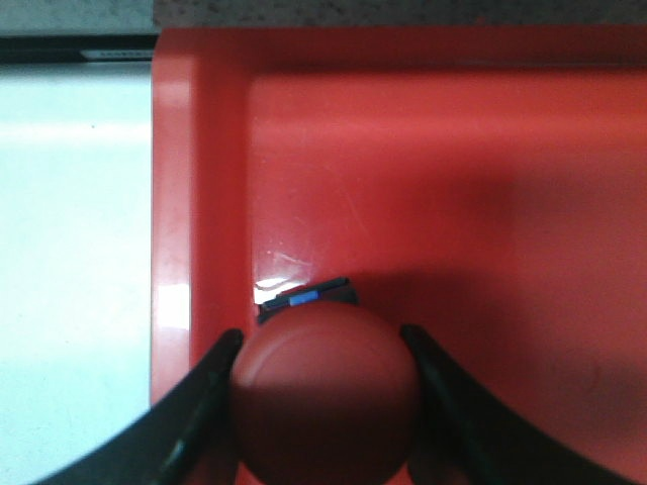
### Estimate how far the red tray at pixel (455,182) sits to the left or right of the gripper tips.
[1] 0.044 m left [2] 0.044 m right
2

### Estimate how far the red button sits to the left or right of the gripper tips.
0.002 m left

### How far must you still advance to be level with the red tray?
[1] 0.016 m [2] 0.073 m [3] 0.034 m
2

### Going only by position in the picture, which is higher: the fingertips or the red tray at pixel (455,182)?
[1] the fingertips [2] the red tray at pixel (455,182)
2

